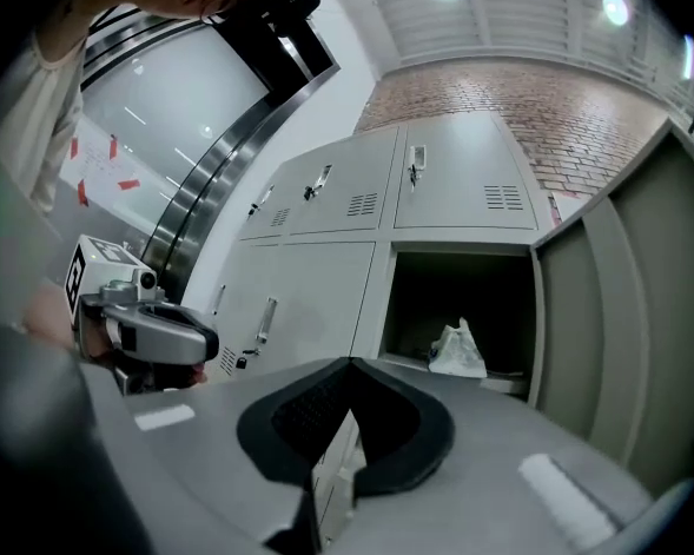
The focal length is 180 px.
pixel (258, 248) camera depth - 526 mm
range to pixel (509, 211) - 230 mm
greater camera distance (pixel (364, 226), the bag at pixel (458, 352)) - Pixel (364, 226)
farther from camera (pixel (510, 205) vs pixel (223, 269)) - Pixel (223, 269)
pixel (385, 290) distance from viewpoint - 303 mm
